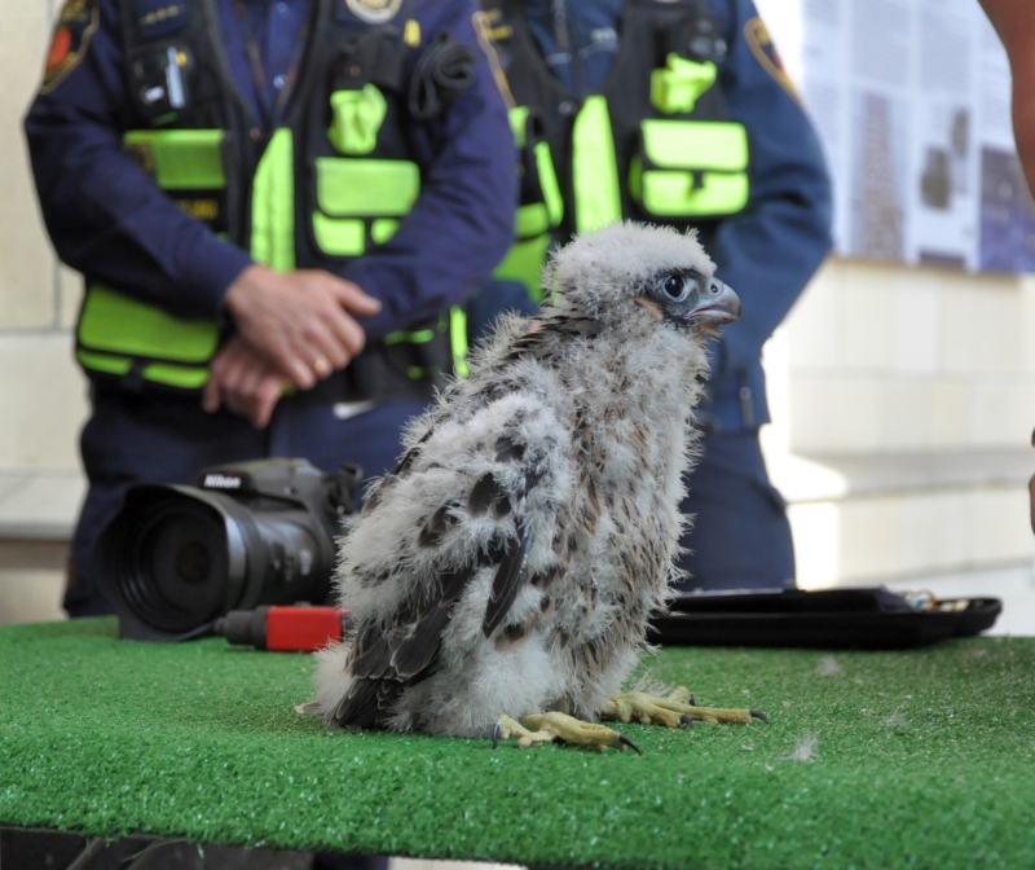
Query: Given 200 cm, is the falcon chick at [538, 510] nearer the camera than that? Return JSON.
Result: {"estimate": true}
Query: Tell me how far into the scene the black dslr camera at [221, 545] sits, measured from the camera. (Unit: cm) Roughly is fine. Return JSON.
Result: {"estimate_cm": 127}
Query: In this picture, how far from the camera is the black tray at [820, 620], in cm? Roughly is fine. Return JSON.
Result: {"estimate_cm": 121}
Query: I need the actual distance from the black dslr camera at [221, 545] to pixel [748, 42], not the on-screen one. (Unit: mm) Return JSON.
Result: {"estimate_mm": 876}
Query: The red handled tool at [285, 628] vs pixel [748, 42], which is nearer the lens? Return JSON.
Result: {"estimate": "red handled tool at [285, 628]"}
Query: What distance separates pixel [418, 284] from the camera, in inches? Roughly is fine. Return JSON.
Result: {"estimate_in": 65}
